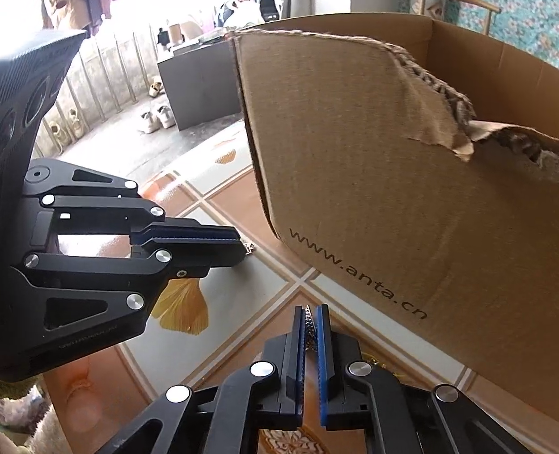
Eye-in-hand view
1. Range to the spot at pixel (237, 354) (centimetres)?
around 12.8cm
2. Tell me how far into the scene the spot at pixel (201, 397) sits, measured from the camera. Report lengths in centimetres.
around 6.6cm
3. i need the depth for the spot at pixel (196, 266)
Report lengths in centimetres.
around 12.3cm
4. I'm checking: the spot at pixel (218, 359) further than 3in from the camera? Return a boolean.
true
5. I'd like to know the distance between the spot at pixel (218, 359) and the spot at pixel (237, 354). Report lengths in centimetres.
around 1.1cm
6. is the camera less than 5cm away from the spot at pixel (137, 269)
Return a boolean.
false
